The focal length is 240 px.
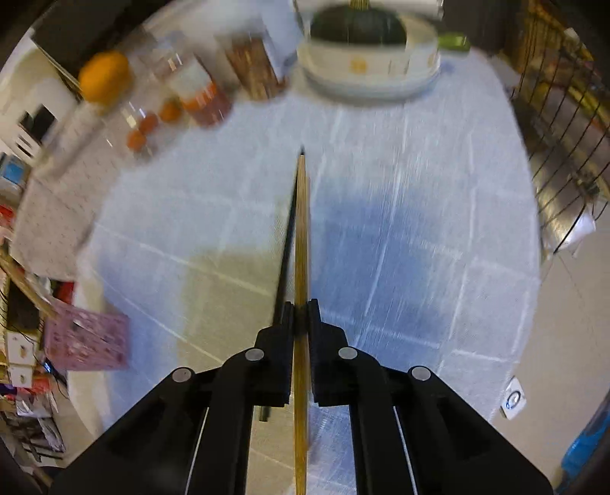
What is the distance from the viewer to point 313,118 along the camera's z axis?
0.226 metres

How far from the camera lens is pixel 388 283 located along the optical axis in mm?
164

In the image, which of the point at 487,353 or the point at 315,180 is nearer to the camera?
the point at 487,353

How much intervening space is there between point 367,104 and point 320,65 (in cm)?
6.7

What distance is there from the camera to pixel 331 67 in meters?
0.177

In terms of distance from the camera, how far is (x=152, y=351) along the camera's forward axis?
204 mm

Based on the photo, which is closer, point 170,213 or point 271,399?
point 271,399

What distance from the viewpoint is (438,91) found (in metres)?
0.195

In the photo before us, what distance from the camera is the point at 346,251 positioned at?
0.588ft

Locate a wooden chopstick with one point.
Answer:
(301, 236)

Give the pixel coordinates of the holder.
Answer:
(86, 339)

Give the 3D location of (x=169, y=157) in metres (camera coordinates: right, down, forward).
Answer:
(-0.190, -0.137, 0.281)

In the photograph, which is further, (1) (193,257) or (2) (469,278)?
(1) (193,257)

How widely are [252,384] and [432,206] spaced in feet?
0.588

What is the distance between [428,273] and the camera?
0.517 feet

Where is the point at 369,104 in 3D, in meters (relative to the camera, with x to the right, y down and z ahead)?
(0.075, -0.161, 0.212)

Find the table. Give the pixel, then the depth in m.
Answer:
(419, 229), 0.167 m

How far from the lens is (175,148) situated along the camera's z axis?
0.929 ft

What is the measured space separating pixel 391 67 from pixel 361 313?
0.220 m
